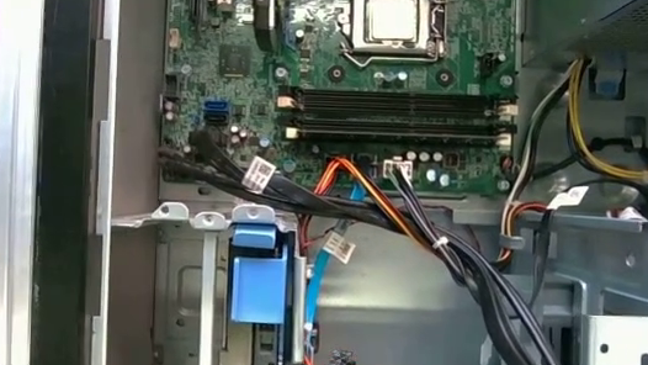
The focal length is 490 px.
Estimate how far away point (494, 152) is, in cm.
33.9
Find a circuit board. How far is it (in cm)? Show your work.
Pixel: (376, 59)
Opposite edges: (167, 38), (515, 43)
Apparent span = sqrt((515 - 167)^2 + (43 - 38)^2) = 348 px
Actual span ≈ 24.2 cm
Depth = focal length * actual span / apparent span = 490 * 24.2 / 348 = 34.1 cm
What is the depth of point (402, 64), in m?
0.339
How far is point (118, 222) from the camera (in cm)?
20.0
